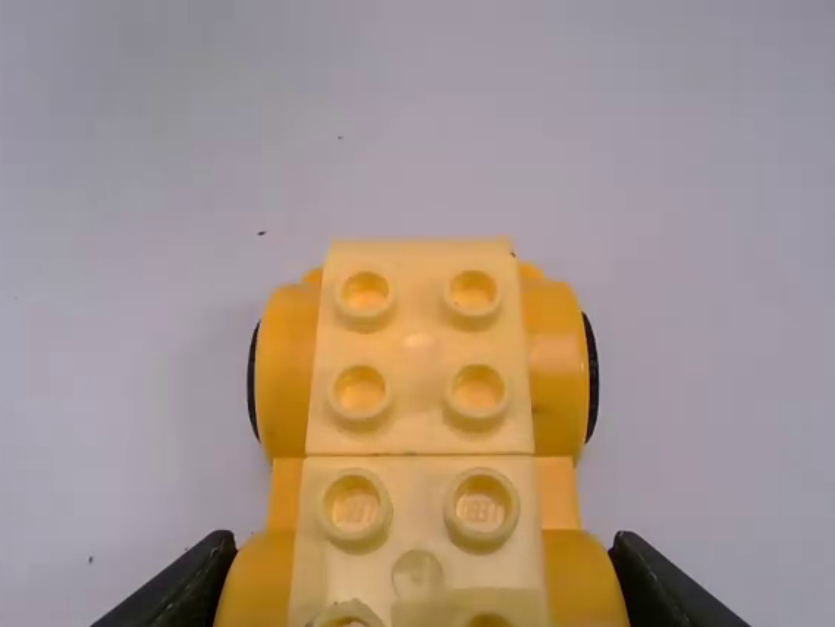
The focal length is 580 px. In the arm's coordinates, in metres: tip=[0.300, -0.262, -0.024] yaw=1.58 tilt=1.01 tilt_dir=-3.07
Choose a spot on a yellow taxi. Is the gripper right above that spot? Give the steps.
Yellow taxi: at (420, 347)
Spot straight below the gripper: (417, 566)
Error right in the picture ≈ 0.003 m
Error up in the picture ≈ 0.025 m
Picture right, in the arm's axes = (cos(yaw), sin(yaw)) = (cos(1.58), sin(1.58)) = (-0.009, 1.000)
Picture up, in the arm's axes = (-sin(yaw), cos(yaw)) = (-1.000, -0.009)
Move = error right × picture right + error up × picture up = 0.003 × (-0.009, 1.000) + 0.025 × (-1.000, -0.009) = (-0.025, 0.003) m
Target = tip + move = (0.300, -0.262) + (-0.025, 0.003) = (0.275, -0.259) m
Length of the move = √((-0.025)² + 0.003²) = 0.025 m
Lined up (within 0.02 m)? 0.025 ≥ 0.02, so no
